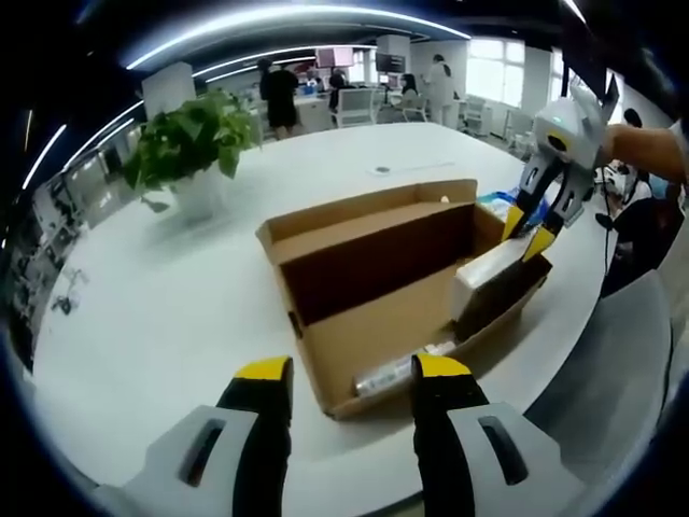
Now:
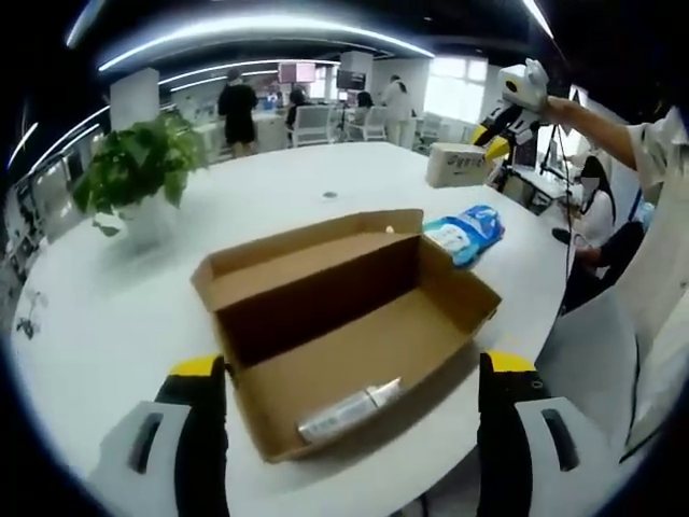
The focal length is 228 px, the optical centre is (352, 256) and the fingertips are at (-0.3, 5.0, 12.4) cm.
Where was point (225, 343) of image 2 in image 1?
[290, 296]
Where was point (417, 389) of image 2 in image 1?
[472, 349]
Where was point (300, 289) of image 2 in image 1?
[364, 246]
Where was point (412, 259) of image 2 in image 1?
[468, 226]
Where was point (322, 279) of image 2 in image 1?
[385, 238]
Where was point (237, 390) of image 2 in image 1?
[300, 340]
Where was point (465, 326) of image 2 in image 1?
[517, 293]
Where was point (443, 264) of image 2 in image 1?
[495, 231]
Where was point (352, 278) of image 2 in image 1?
[412, 239]
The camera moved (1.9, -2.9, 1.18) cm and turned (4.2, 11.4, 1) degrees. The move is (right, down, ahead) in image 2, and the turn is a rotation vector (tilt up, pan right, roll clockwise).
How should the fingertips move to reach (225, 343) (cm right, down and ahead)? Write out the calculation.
Same point in image 1: (290, 296)
Lens distortion: too large to triangulate
Depth by eye ≈ 18.1 cm
Right of the camera ≈ -12.1 cm
Down from the camera ≈ 8.2 cm
From the fingertips = (right, down, depth) - fingertips = (-12.1, 8.2, 18.1) - (-0.3, 5.0, 12.4) = (-11.8, 3.2, 5.7) cm
Between the fingers? no
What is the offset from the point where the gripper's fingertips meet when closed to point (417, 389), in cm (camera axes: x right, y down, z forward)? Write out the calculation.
Same point in image 1: (472, 349)
Lens distortion: too large to triangulate
Depth by eye ≈ 23.0 cm
Right of the camera ≈ 7.6 cm
Down from the camera ≈ 15.7 cm
From the fingertips = (right, down, depth) - fingertips = (7.6, 15.7, 23.0) - (-0.3, 5.0, 12.4) = (7.9, 10.7, 10.6) cm
Between the fingers? no
